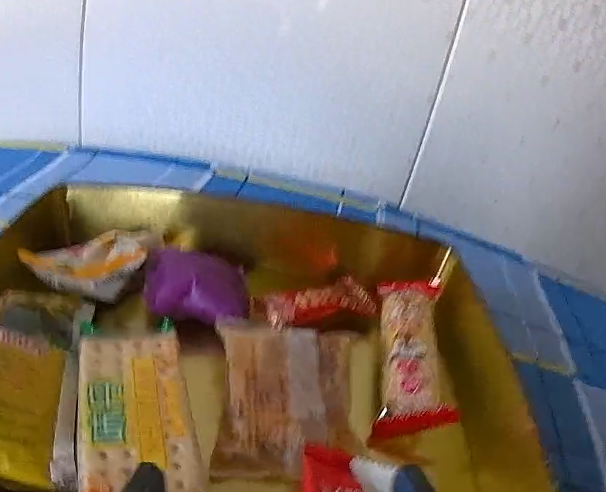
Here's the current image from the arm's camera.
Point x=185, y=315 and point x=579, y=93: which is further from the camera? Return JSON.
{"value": "point x=579, y=93"}
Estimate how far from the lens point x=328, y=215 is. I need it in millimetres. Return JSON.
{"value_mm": 290}
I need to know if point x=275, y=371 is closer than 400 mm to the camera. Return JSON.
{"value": true}
